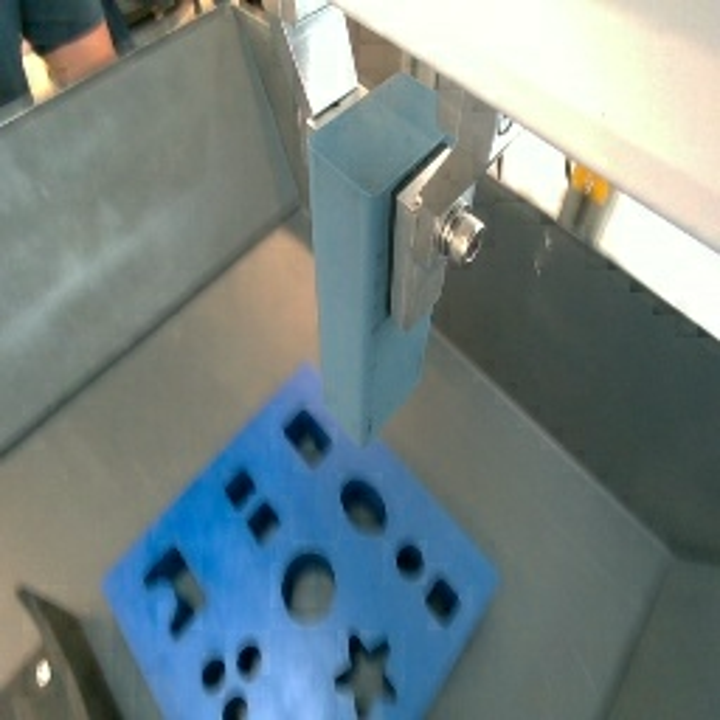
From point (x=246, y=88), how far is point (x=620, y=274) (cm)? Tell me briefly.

distance from point (x=246, y=88) to point (x=620, y=274) is roughly 46.8 centimetres

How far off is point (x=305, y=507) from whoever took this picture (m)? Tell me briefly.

From the lens, point (x=305, y=507) is about 0.374 metres away.

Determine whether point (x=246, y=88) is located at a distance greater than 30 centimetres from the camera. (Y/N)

Y

